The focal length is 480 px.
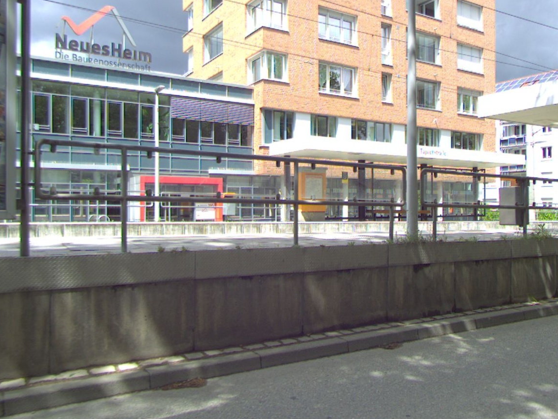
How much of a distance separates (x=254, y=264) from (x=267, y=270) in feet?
0.53

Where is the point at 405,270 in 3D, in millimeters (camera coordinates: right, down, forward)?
(1526, 703, 5799)

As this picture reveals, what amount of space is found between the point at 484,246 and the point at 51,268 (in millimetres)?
5356

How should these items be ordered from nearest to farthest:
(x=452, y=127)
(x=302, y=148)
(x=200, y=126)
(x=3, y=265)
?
(x=3, y=265), (x=302, y=148), (x=200, y=126), (x=452, y=127)

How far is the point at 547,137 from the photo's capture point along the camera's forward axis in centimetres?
5333

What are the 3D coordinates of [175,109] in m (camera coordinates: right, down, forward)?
(-4.84, -4.46, 22.11)

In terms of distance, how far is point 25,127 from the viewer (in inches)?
145

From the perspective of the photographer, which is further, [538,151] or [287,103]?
[538,151]

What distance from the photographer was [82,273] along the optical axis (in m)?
3.80

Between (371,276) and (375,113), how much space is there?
23185 millimetres

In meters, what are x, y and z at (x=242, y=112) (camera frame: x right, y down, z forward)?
(-1.85, -4.65, 23.79)

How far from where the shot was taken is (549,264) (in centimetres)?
749

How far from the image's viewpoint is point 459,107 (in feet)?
105

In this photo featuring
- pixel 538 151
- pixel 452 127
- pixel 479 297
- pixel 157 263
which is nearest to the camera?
pixel 157 263

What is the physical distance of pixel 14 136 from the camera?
12.2ft

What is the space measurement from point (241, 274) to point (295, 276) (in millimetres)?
625

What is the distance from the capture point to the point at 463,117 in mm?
31577

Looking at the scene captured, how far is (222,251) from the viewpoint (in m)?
4.49

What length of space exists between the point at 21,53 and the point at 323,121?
24.1 meters

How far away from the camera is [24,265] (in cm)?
359

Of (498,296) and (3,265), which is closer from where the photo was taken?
(3,265)

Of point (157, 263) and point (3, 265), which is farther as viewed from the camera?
point (157, 263)

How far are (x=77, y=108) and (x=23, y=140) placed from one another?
22556mm
